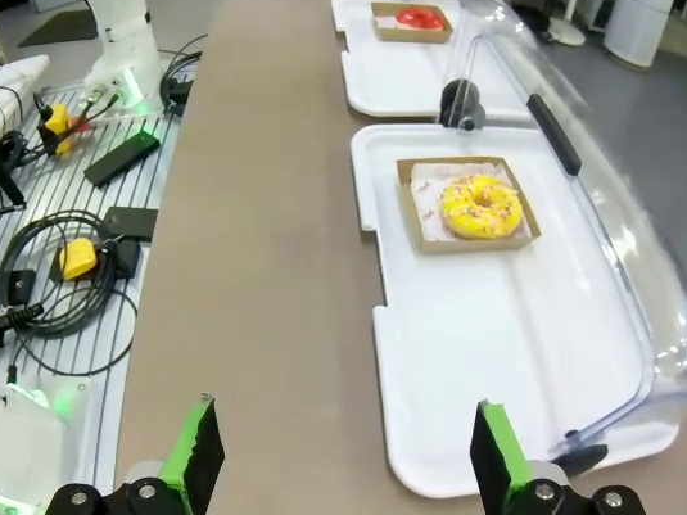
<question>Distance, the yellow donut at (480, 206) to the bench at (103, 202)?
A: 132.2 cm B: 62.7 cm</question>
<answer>B</answer>
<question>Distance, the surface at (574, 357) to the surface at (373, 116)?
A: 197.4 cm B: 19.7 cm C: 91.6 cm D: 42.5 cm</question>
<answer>D</answer>
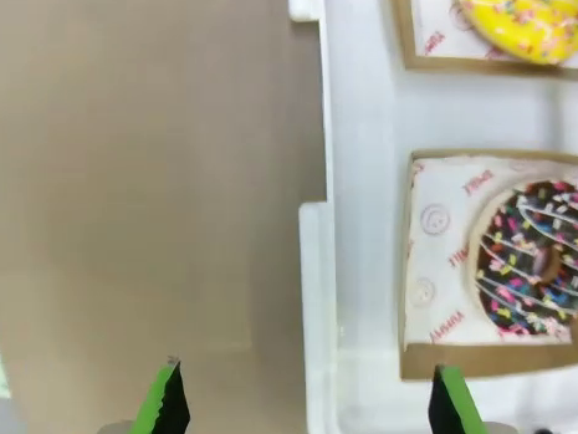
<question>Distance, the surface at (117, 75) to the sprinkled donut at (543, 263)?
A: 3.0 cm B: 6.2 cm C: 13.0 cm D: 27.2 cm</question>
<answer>D</answer>
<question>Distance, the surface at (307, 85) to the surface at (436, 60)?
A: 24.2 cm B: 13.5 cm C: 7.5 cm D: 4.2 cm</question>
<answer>C</answer>
